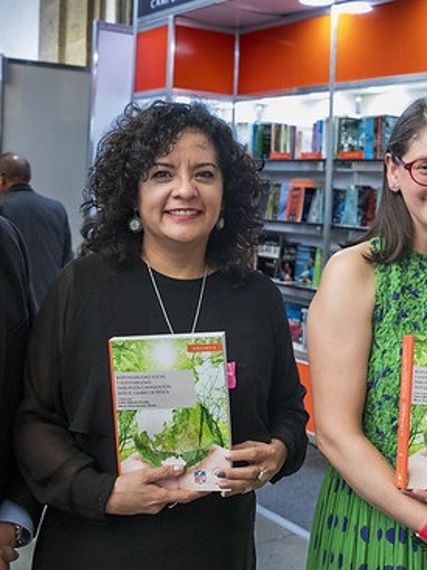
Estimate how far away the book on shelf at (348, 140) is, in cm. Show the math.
Edge pixels: (348, 116), (350, 159)
Actual span ≈ 26.8 cm
Span in pixels = √((350 − 348)² + (159 − 116)²) = 43 px
Focal length ≈ 800 px
Distance = focal length × actual span / span in pixels = 800 × 26.8 / 43 = 498.6 cm
